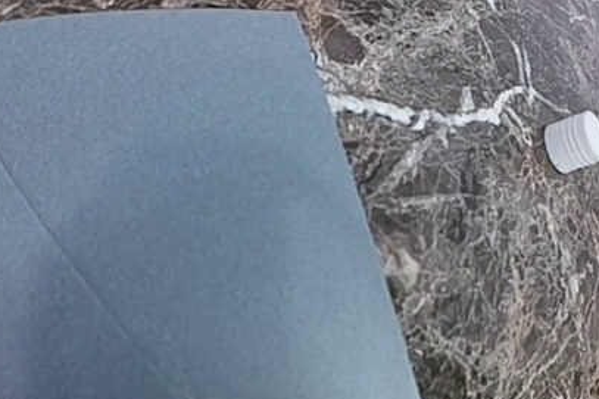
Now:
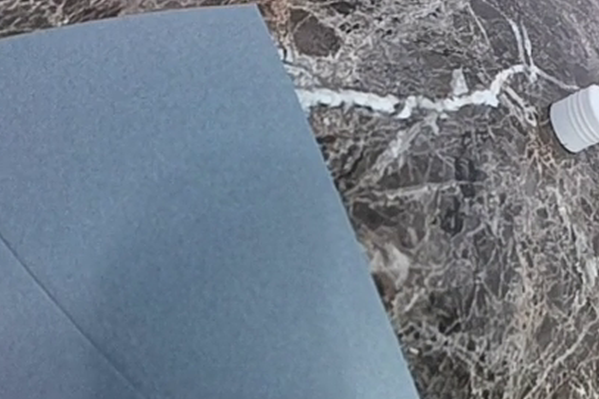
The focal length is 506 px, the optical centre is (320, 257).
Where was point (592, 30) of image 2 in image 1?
[584, 56]
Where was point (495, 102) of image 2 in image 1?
[497, 120]
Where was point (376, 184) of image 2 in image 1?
[391, 192]
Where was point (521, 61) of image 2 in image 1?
[521, 82]
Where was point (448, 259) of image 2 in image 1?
[451, 267]
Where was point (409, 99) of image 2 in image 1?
[424, 112]
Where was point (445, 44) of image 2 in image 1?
[456, 62]
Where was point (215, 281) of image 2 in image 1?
[247, 275]
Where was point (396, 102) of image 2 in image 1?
[412, 114]
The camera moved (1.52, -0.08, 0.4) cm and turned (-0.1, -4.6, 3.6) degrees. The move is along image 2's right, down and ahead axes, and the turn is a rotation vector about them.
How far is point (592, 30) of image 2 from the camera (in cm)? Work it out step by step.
Same point in image 1: (584, 56)
Lens distortion: too large to triangulate
Depth by eye ≈ 25.8 cm
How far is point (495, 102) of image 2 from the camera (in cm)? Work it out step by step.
Same point in image 1: (497, 120)
Lens distortion: too large to triangulate
Depth by eye ≈ 17.5 cm
